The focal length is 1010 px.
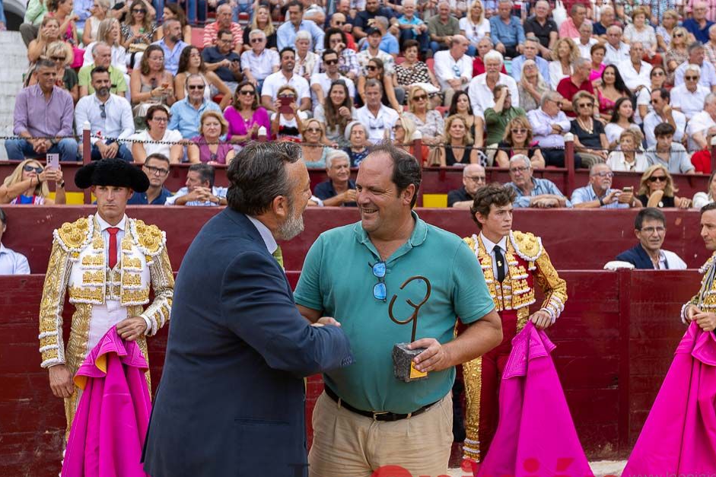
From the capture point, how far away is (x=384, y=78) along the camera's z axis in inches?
364

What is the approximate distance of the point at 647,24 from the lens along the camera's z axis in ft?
41.5

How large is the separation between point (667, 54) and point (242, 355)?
10647 mm

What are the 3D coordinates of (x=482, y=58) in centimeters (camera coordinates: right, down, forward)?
(130, -189, 1065)

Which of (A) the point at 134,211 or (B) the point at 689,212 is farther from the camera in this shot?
(B) the point at 689,212

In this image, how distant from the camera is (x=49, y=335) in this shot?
4368mm

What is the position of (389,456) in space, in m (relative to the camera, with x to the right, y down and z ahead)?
(0.09, 0.62, 2.91)

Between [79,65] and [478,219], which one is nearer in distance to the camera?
[478,219]

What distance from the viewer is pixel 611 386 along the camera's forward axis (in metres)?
5.35

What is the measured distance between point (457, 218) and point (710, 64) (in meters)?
6.26

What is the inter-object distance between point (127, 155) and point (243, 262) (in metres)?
5.12

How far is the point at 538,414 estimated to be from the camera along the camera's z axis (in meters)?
4.52

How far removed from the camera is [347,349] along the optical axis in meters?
2.66

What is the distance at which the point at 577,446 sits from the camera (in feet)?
15.0

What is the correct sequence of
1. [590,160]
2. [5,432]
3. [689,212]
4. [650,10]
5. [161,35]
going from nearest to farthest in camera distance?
[5,432] → [689,212] → [590,160] → [161,35] → [650,10]

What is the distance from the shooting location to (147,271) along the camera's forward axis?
181 inches

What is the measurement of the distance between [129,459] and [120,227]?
1068 mm

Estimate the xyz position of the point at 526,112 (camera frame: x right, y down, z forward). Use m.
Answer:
(1.55, -1.16, 9.29)

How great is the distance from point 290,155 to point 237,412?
0.68 metres

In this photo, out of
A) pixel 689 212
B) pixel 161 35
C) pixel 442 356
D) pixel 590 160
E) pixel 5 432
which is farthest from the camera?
pixel 161 35

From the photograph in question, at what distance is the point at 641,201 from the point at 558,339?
2580 mm

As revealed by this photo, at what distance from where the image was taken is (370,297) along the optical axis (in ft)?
9.65

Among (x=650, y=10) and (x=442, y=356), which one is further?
(x=650, y=10)
